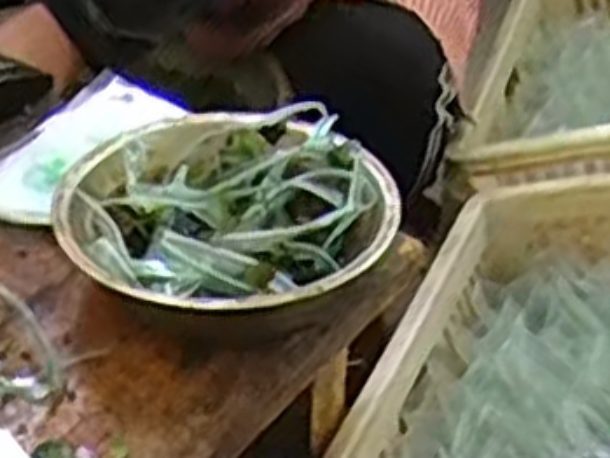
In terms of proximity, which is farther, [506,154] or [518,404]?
[506,154]

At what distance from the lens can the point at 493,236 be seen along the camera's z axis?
1009mm

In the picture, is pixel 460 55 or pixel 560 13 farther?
pixel 560 13

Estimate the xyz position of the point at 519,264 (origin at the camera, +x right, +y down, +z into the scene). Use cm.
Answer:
(18.5, 3.1, 101.0)

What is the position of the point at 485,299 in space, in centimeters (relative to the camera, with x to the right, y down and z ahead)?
(14.5, 5.7, 94.4)

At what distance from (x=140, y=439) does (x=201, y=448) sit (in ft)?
0.101

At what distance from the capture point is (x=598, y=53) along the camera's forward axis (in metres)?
1.189

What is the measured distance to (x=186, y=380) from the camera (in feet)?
2.046

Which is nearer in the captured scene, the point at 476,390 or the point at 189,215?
the point at 189,215

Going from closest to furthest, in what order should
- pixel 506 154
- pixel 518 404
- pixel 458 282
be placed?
pixel 518 404 < pixel 458 282 < pixel 506 154

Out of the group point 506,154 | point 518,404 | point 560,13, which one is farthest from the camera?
point 560,13

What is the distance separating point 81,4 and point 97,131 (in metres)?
0.214

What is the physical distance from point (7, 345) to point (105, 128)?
21.7 cm

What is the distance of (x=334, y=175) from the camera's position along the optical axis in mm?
699

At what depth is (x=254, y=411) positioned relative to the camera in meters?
0.610

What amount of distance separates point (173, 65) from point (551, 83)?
0.400 meters

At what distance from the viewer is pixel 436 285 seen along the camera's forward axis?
882mm

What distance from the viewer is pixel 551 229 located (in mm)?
995

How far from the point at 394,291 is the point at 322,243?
5.4 centimetres

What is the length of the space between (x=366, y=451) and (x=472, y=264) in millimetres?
236

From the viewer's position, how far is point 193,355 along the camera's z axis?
0.643 m

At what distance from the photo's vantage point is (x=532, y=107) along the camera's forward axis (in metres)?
1.195

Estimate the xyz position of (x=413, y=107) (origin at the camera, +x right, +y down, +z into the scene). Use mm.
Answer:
(97, -109, 1044)
